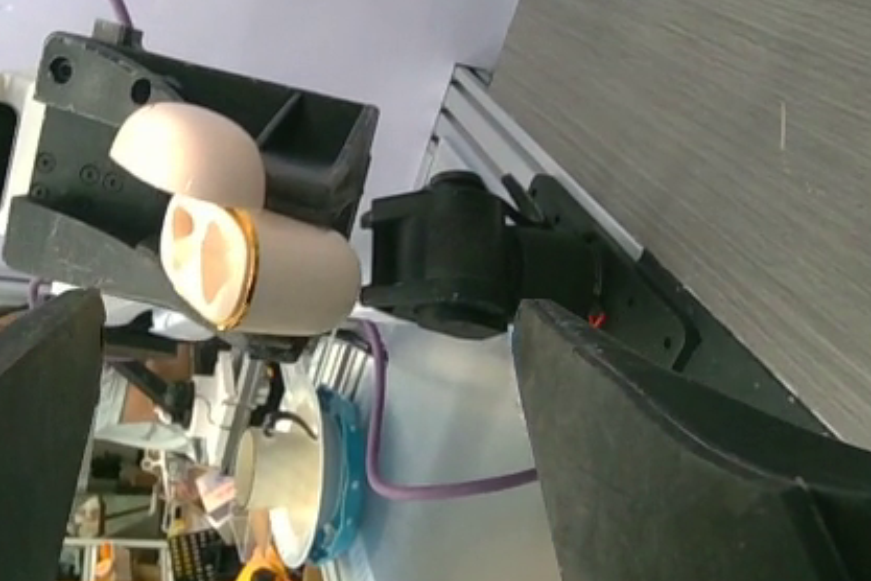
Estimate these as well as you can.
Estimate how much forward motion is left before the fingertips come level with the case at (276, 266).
Around 0.9 cm to go.

